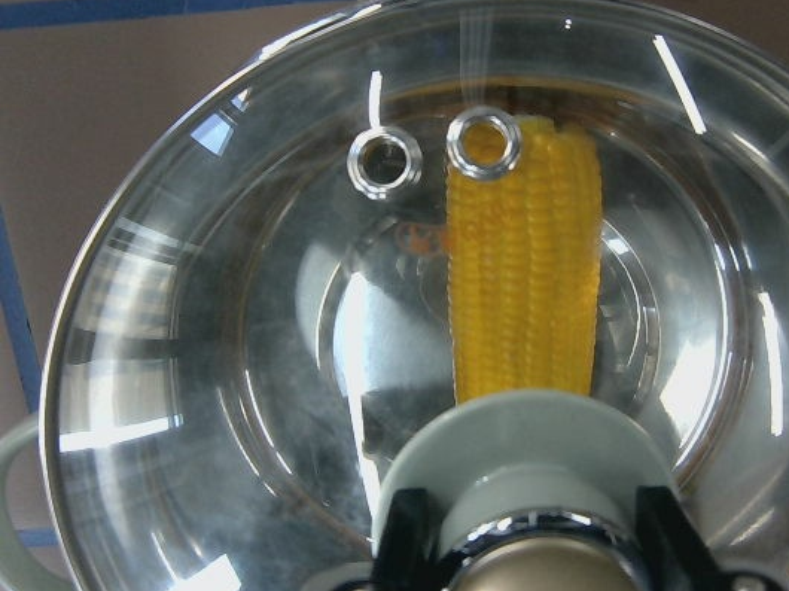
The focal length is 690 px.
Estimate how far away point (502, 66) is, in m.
0.171
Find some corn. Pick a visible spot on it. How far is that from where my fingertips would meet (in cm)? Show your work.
Where the fingertips would meet: at (532, 525), depth ≈ 16.0 cm
Corn: at (521, 229), depth ≈ 20.6 cm
Forward = object depth − fingertip depth = 20.6 − 16.0 = 4.6 cm
Right of the fingertips ≈ 0.0 cm
Down from the fingertips ≈ -7.1 cm
Straight-line distance = √(forward² + right² + down²) = √(4.6² + 0.0² + (-7.1)²) = 8.5 cm
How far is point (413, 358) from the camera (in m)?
0.250
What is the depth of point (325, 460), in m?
0.240
